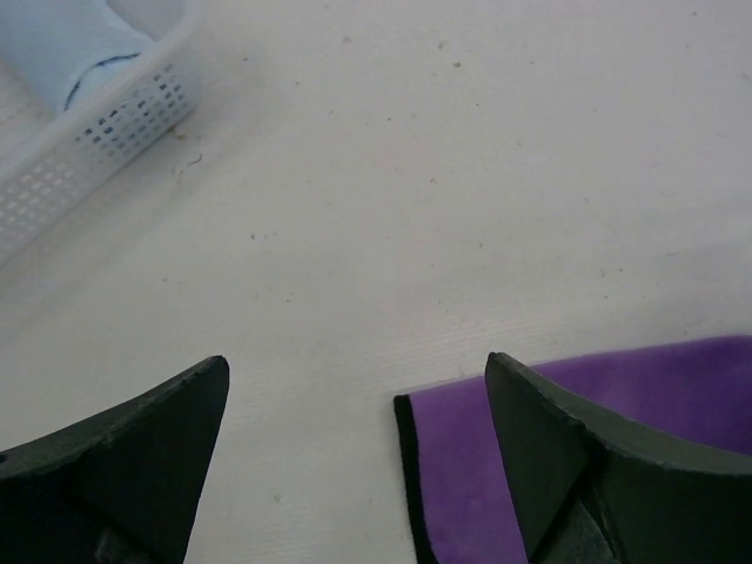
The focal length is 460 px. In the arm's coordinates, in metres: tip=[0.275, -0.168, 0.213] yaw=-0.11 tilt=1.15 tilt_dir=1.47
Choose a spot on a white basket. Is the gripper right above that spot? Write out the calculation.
White basket: pixel (55, 159)
Spot straight below the gripper: (374, 400)
Offset right in the image: about -0.221 m
Offset up in the image: about 0.156 m
Image right, in the arm's axes = (cos(yaw), sin(yaw)) = (cos(-0.11), sin(-0.11)) = (0.994, -0.110)
Image up, in the arm's axes = (-sin(yaw), cos(yaw)) = (0.110, 0.994)
Move = offset right * image right + offset up * image up = -0.221 * (0.994, -0.110) + 0.156 * (0.110, 0.994) = (-0.203, 0.179) m
Target = tip + move = (0.275, -0.168) + (-0.203, 0.179) = (0.072, 0.011) m
Distance to move = sqrt((-0.203)^2 + 0.179^2) = 0.271 m
Lined up (within 0.02 m)? 0.271 >= 0.02, so no
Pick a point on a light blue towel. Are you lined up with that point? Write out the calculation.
Light blue towel: pixel (66, 46)
Spot straight below the gripper: (374, 400)
Offset right in the image: about -0.233 m
Offset up in the image: about 0.253 m
Image right, in the arm's axes = (cos(yaw), sin(yaw)) = (cos(-0.11), sin(-0.11)) = (0.994, -0.110)
Image up, in the arm's axes = (-sin(yaw), cos(yaw)) = (0.110, 0.994)
Move = offset right * image right + offset up * image up = -0.233 * (0.994, -0.110) + 0.253 * (0.110, 0.994) = (-0.204, 0.277) m
Target = tip + move = (0.275, -0.168) + (-0.204, 0.277) = (0.071, 0.109) m
Distance to move = sqrt((-0.204)^2 + 0.277^2) = 0.344 m
Lined up (within 0.02 m)? 0.344 >= 0.02, so no
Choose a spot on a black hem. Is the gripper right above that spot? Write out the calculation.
Black hem: pixel (403, 408)
Spot straight below the gripper: (374, 400)
Offset right in the image: about 0.021 m
Offset up in the image: about -0.006 m
Image right, in the arm's axes = (cos(yaw), sin(yaw)) = (cos(-0.11), sin(-0.11)) = (0.994, -0.110)
Image up, in the arm's axes = (-sin(yaw), cos(yaw)) = (0.110, 0.994)
Move = offset right * image right + offset up * image up = 0.021 * (0.994, -0.110) + (-0.006) * (0.110, 0.994) = (0.020, -0.008) m
Target = tip + move = (0.275, -0.168) + (0.020, -0.008) = (0.295, -0.176) m
Distance to move = sqrt(0.020^2 + (-0.008)^2) = 0.022 m
Lined up (within 0.02 m)? 0.022 >= 0.02, so no
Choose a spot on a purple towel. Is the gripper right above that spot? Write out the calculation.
Purple towel: pixel (687, 390)
Spot straight below the gripper: (374, 400)
Offset right in the image: about 0.237 m
Offset up in the image: about 0.006 m
Image right, in the arm's axes = (cos(yaw), sin(yaw)) = (cos(-0.11), sin(-0.11)) = (0.994, -0.110)
Image up, in the arm's axes = (-sin(yaw), cos(yaw)) = (0.110, 0.994)
Move = offset right * image right + offset up * image up = 0.237 * (0.994, -0.110) + 0.006 * (0.110, 0.994) = (0.236, -0.020) m
Target = tip + move = (0.275, -0.168) + (0.236, -0.020) = (0.511, -0.188) m
Distance to move = sqrt(0.236^2 + (-0.020)^2) = 0.237 m
Lined up (within 0.02 m)? 0.237 >= 0.02, so no
